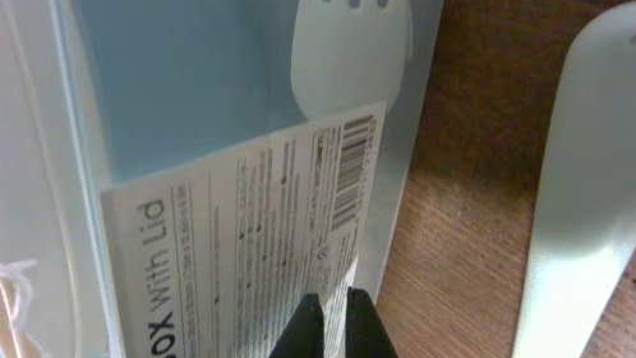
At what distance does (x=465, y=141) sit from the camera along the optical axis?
0.348ft

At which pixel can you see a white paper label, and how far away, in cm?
(253, 241), 8.2 cm

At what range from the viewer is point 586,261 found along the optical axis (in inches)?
3.61

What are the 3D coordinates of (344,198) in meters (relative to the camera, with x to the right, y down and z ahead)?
(0.006, 0.005, 0.099)

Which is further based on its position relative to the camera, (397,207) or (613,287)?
(397,207)

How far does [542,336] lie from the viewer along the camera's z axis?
10.4 centimetres

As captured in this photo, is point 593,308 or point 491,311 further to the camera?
point 491,311

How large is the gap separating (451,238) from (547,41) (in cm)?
5.7

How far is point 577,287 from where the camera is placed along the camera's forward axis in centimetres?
9.4

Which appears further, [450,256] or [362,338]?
[450,256]

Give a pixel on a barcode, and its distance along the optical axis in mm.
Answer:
(356, 137), 93 mm

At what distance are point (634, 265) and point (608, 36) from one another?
0.157 ft

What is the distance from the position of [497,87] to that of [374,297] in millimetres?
82

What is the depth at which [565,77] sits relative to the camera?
85 millimetres

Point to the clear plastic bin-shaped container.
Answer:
(174, 49)

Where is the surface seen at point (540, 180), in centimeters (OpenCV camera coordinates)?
(5.2, 0.0, 9.5)

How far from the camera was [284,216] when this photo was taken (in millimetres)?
86

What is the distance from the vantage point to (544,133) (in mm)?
92

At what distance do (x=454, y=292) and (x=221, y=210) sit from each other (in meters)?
0.080

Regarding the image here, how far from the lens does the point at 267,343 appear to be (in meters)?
0.098
